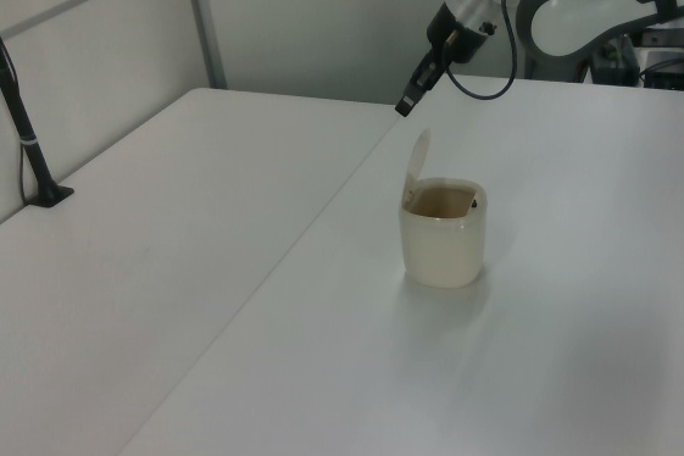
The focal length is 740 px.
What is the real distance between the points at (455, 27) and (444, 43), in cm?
2.6
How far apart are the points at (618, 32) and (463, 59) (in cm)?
23.0
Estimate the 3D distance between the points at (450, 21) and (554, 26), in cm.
18.0
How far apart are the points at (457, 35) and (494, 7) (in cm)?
6.3
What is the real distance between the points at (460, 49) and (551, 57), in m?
0.161
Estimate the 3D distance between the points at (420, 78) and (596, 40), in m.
0.254
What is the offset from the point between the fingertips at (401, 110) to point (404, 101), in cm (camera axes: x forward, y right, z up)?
-2.6, 0.3, 0.7
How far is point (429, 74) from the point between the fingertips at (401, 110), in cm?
9.6
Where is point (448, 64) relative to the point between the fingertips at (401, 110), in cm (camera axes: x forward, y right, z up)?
-6.2, 6.4, 5.1
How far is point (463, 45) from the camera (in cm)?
97.5
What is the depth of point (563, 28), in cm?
82.5
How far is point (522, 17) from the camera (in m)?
0.853
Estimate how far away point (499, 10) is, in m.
0.930
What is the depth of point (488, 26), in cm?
94.7
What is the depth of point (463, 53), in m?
0.986
